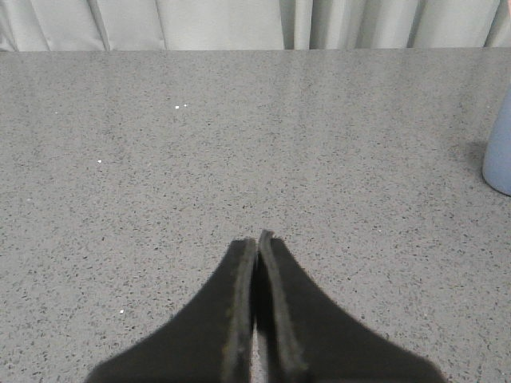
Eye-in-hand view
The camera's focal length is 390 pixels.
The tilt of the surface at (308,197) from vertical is 90 deg.
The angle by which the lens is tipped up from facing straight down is 47 deg.
